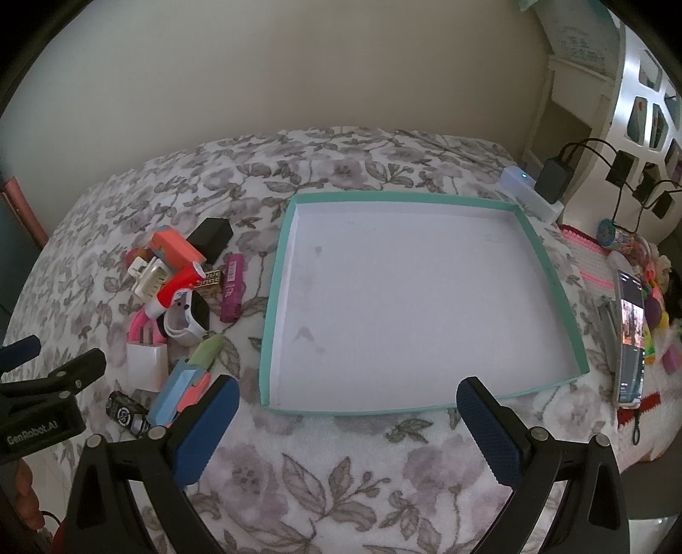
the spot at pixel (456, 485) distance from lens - 6 inches
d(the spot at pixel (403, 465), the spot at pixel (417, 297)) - 6 inches
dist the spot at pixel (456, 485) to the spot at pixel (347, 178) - 15 inches
